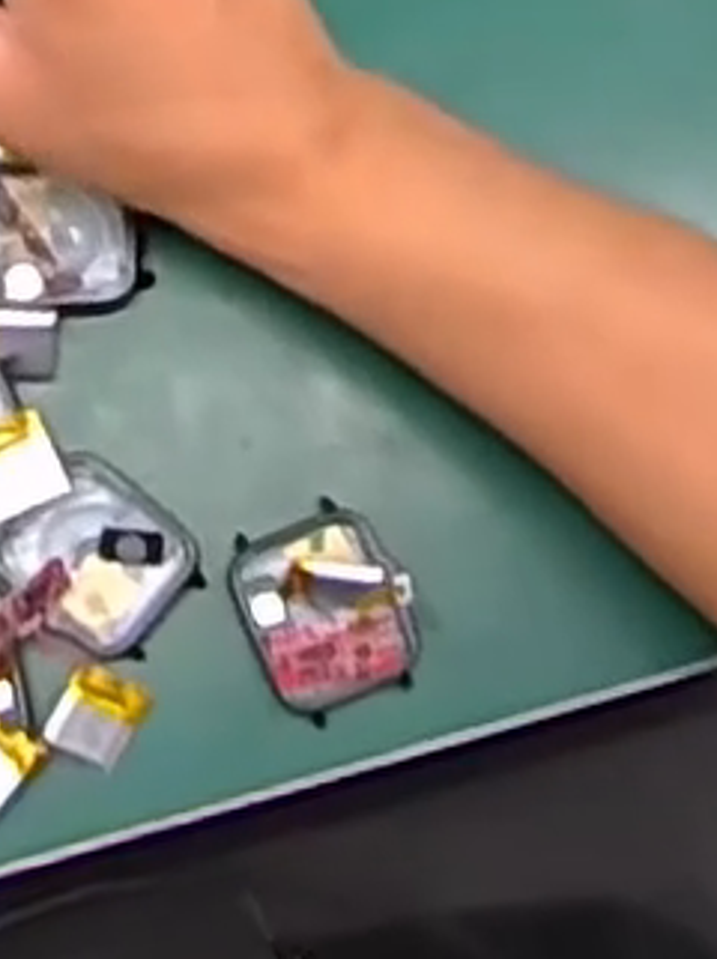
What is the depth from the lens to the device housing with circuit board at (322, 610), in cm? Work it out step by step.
Opposite edges: (322, 497), (406, 684)
Actual span parallel to the image plane ≈ 4.9 cm
Apparent span = sqrt((406 - 322)^2 + (684 - 497)^2) = 205 px
Focal length ≈ 1970 px
Depth = focal length * actual span / apparent span = 1970 * 4.9 / 205 = 47.1 cm
